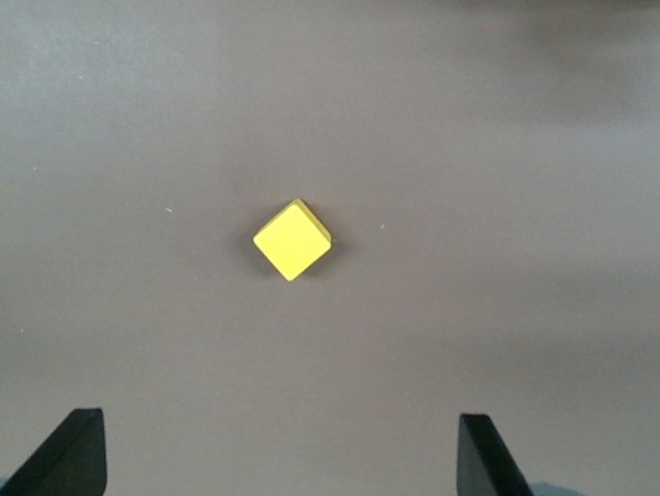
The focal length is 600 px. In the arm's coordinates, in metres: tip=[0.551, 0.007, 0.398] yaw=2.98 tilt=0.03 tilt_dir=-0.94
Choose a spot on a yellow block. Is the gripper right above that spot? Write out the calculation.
Yellow block: pixel (294, 238)
Spot straight below the gripper: (319, 241)
Offset right in the image ≈ -0.022 m
Offset up in the image ≈ 0.003 m
Image right, in the arm's axes = (cos(yaw), sin(yaw)) = (cos(2.98), sin(2.98)) = (-0.987, 0.161)
Image up, in the arm's axes = (-sin(yaw), cos(yaw)) = (-0.161, -0.987)
Move = offset right * image right + offset up * image up = -0.022 * (-0.987, 0.161) + 0.003 * (-0.161, -0.987) = (0.021, -0.007) m
Goal = tip + move = (0.551, 0.007) + (0.021, -0.007) = (0.572, 0.000) m
Length of the move = sqrt(0.021^2 + (-0.007)^2) = 0.022 m
Lined up (within 0.02 m)? 0.022 >= 0.02, so no
